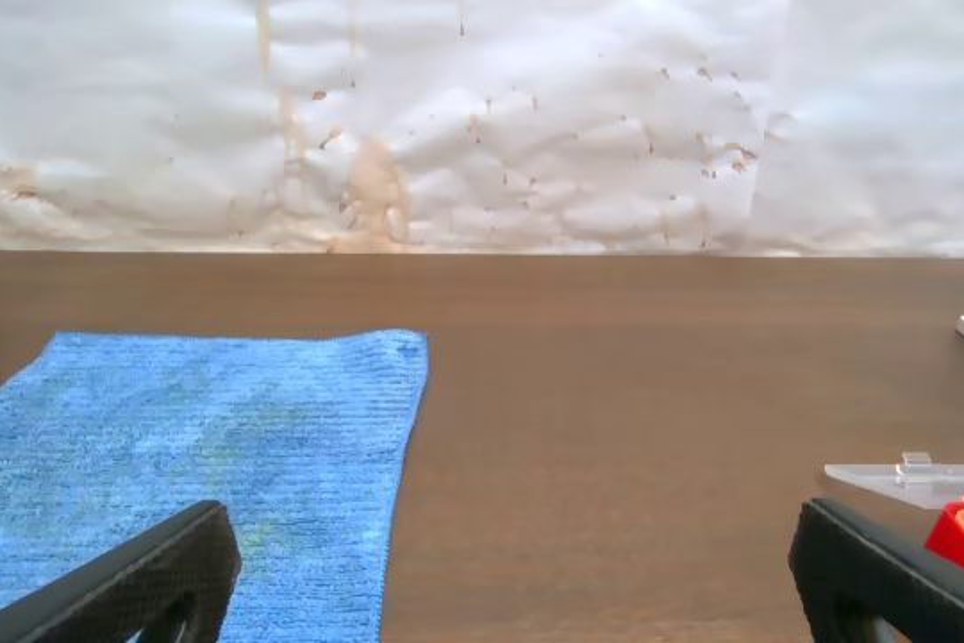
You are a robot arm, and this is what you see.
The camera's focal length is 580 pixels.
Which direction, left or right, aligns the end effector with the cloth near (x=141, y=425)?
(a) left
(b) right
(a)
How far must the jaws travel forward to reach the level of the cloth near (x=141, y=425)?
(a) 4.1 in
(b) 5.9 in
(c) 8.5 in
(c)
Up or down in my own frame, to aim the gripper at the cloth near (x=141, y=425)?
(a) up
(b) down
(b)
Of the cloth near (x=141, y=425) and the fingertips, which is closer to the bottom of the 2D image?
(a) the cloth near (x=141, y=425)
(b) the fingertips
(b)
